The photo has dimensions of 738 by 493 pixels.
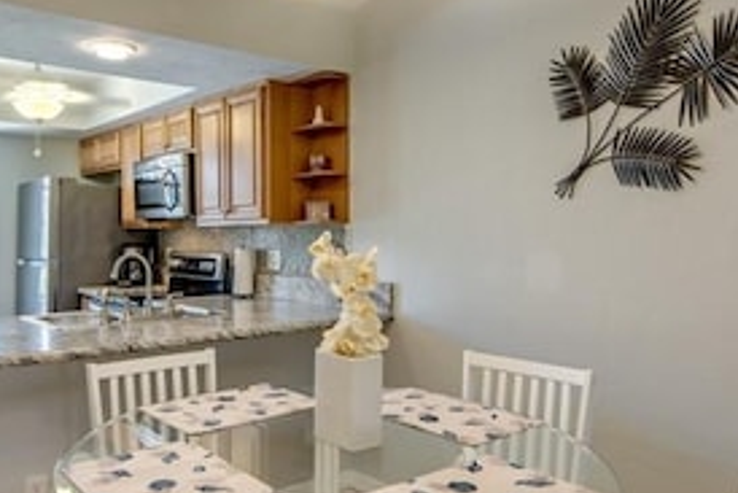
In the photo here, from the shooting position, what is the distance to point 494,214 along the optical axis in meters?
2.96

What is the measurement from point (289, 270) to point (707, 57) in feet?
8.17

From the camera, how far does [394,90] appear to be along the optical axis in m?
3.36

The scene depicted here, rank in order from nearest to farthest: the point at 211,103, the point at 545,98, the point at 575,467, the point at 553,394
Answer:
the point at 575,467
the point at 553,394
the point at 545,98
the point at 211,103

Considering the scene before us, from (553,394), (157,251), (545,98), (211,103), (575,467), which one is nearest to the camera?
(575,467)

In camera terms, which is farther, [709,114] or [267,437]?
[709,114]

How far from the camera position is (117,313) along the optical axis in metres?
3.14

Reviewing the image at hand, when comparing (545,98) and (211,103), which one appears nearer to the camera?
(545,98)

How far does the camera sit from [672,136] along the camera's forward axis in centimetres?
243

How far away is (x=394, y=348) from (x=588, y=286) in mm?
1094

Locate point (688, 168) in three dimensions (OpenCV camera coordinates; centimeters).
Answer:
(105, -26, 240)

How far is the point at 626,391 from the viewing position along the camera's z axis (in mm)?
2575

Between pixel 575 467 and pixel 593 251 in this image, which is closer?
pixel 575 467

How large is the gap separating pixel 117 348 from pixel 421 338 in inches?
58.2

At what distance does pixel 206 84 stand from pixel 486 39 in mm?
1626

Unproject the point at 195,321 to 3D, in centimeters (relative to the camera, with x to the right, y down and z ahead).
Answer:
(-83, 35, 305)

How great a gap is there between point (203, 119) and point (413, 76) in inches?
59.4

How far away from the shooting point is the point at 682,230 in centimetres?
243

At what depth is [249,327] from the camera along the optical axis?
287 centimetres

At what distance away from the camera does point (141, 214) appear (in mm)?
4665

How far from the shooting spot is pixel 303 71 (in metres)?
3.46

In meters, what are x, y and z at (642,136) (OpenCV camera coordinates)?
(0.94, -0.39, 2.50)

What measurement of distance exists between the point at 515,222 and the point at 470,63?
29.3 inches
